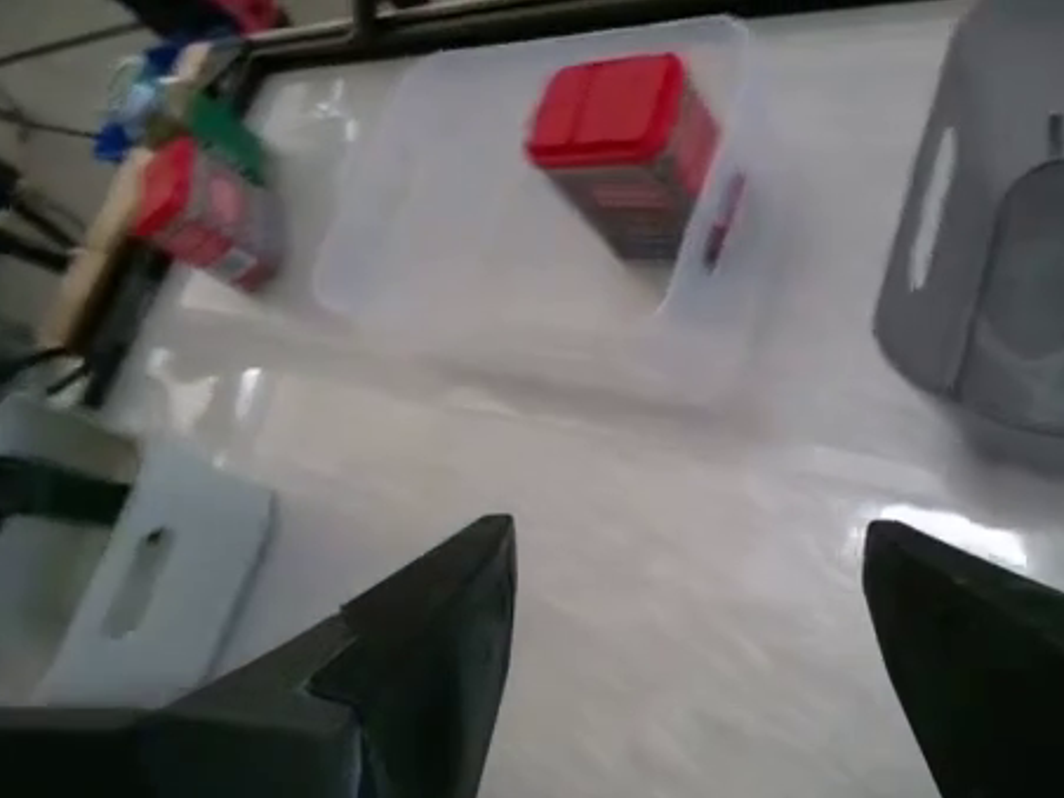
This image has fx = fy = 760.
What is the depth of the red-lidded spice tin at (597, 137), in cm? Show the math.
Physical span ≈ 7.2 cm
Endpoints: (534, 114), (704, 177)
Apparent span = √((704 − 534)² + (177 − 114)²) = 181 px
Distance = focal length × physical span / apparent span = 760 × 7.2 / 181 = 30.2 cm
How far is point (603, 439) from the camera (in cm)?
34.8
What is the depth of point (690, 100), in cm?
28.8
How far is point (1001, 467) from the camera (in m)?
0.262
